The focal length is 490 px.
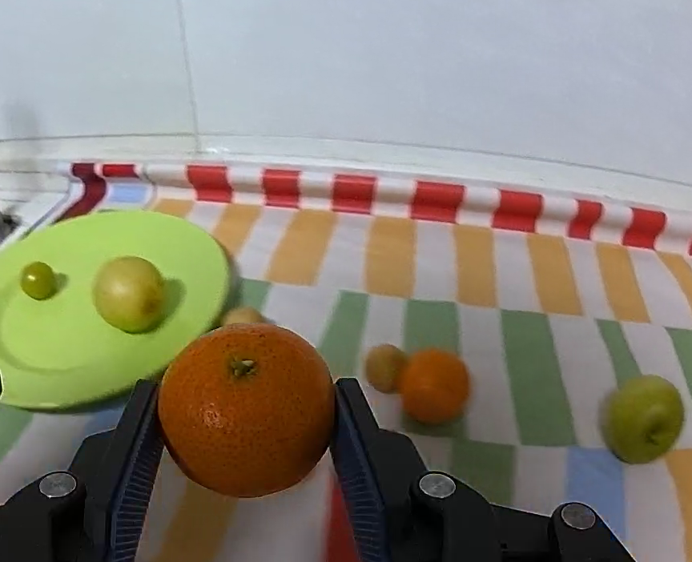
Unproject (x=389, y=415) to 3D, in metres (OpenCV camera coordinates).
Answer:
(0.027, 0.076, 0.275)

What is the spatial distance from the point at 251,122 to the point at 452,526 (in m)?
0.417

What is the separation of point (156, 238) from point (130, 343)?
11.8 centimetres

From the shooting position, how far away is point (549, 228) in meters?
0.429

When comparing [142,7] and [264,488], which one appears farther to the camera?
[142,7]

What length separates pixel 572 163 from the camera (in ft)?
1.360

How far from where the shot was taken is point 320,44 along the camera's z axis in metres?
0.381

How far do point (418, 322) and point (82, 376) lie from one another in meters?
0.222

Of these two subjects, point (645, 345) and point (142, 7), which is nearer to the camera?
point (645, 345)

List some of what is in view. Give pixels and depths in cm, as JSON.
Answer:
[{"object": "green apple", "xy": [642, 418], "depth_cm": 22.6}]

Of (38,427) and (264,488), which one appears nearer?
(264,488)

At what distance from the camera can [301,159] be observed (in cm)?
44.2

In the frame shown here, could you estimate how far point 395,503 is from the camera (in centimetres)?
7.8

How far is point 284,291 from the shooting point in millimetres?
359

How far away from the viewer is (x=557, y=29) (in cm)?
34.4

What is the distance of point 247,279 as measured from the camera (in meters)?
0.369

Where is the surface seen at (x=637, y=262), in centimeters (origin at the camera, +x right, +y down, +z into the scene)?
(27.5, -1.4, 40.4)

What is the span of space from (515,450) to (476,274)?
0.161 m
